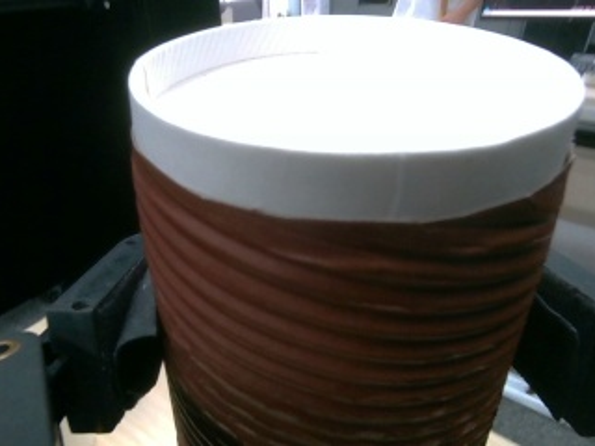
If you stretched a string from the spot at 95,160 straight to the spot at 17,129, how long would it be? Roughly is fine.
0.22 m
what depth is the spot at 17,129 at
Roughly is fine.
0.93 m
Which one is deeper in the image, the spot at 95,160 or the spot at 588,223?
The spot at 588,223
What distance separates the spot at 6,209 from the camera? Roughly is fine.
0.95 m
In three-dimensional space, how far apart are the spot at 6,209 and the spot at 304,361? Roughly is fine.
1.14 m
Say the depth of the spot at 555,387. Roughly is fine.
0.07 m
